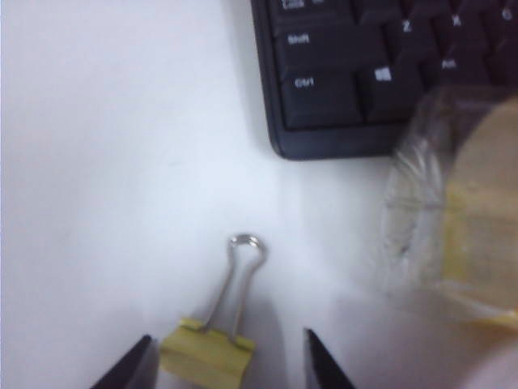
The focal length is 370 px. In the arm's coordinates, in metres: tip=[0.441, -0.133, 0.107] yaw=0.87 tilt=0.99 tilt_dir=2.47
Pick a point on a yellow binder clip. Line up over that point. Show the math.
Yellow binder clip: at (211, 358)
Going straight down, the gripper lands at: (238, 351)
Offset right in the picture ~ -0.008 m
Offset up in the picture ~ -0.003 m
Picture right, in the arm's axes = (cos(yaw), sin(yaw)) = (cos(0.87), sin(0.87)) = (0.645, 0.764)
Picture up, in the arm's axes = (-sin(yaw), cos(yaw)) = (-0.764, 0.645)
Move = offset right * picture right + offset up * picture up = -0.008 * (0.645, 0.764) + (-0.003) * (-0.764, 0.645) = (-0.003, -0.008) m
Target = tip + move = (0.441, -0.133) + (-0.003, -0.008) = (0.438, -0.141) m
Distance to move = sqrt((-0.003)**2 + (-0.008)**2) = 0.009 m
Already lined up (within 0.02 m)? 0.009 < 0.02, so yes
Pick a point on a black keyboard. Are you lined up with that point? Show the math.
Black keyboard: at (350, 66)
Going straight down, the gripper lands at: (238, 351)
Offset right in the picture ~ 0.038 m
Offset up in the picture ~ 0.095 m
Picture right, in the arm's axes = (cos(yaw), sin(yaw)) = (cos(0.87), sin(0.87)) = (0.645, 0.764)
Picture up, in the arm's axes = (-sin(yaw), cos(yaw)) = (-0.764, 0.645)
Move = offset right * picture right + offset up * picture up = 0.038 * (0.645, 0.764) + 0.095 * (-0.764, 0.645) = (-0.048, 0.090) m
Target = tip + move = (0.441, -0.133) + (-0.048, 0.090) = (0.393, -0.043) m
Distance to move = sqrt((-0.048)**2 + 0.090**2) = 0.102 m
Lined up (within 0.02 m)? 0.102 >= 0.02, so no
